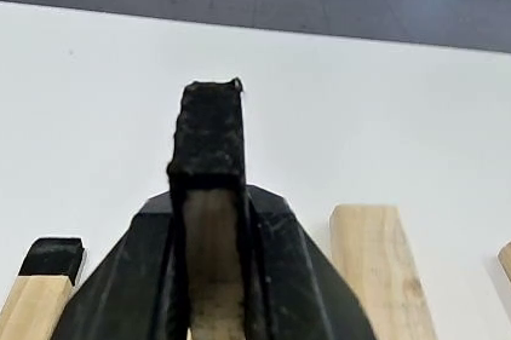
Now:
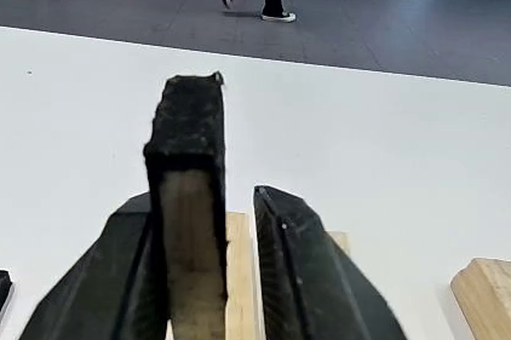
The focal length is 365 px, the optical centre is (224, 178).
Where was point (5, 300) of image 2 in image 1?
[80, 264]
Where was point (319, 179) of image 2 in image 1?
[361, 153]
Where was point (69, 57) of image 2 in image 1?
[107, 34]
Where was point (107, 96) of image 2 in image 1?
[147, 72]
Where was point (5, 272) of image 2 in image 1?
[78, 240]
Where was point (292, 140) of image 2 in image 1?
[333, 115]
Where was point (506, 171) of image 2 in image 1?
out of view
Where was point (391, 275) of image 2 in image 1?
[438, 246]
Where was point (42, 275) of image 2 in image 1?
[109, 242]
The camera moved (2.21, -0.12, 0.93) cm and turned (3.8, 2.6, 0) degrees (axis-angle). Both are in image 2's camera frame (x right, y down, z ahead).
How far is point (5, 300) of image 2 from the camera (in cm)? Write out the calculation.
In image 1: (80, 264)
Lens distortion: small
Without the rotation = (80, 264) rotated by (-3.8, -2.6, 0) degrees = (58, 292)
Shift in x = 58 - 5 = 53 px
Pixels from centre = 58 - 224 = -166 px
Depth = (focal length × move right - pixels from centre × move ahead) / shift = (365 × 2.21 - (-166) × 0.93) / 53 = (806.65 - (-154.38)) / 53 = 961.03 / 53 = 18.1 cm
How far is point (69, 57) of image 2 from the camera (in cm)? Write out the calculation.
In image 1: (107, 34)
Lens distortion: small
Without the rotation = (107, 34) rotated by (-3.8, -2.6, 0) degrees = (91, 59)
Shift in x = 91 - 69 = 22 px
Pixels from centre = 91 - 224 = -133 px
Depth = (focal length × move right - pixels from centre × move ahead) / shift = (365 × 2.21 - (-133) × 0.93) / 22 = (806.65 - (-123.69)) / 22 = 930.34 / 22 = 42.3 cm
